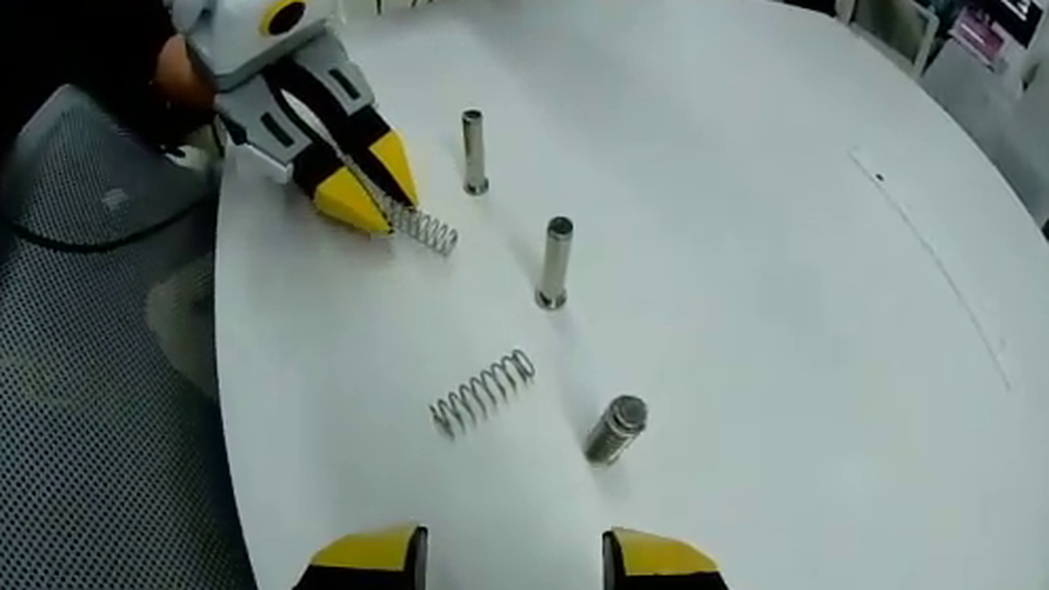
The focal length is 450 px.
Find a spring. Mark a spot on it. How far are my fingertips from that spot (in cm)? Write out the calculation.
Where the fingertips would meet: pixel (518, 542), depth ~ 12.5 cm
Spring: pixel (481, 392), depth ~ 21.6 cm
Ahead = object depth - fingertip depth = 21.6 - 12.5 = 9.1 cm
Right of the fingertips ~ -1.6 cm
Down from the fingertips ~ -3.5 cm
Distance = sqrt(ahead**2 + right**2 + down**2) = sqrt(9.1**2 + (-1.6)**2 + (-3.5)**2) = 9.9 cm
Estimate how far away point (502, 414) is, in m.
0.211
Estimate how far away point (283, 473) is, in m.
0.195
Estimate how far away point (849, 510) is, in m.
0.178
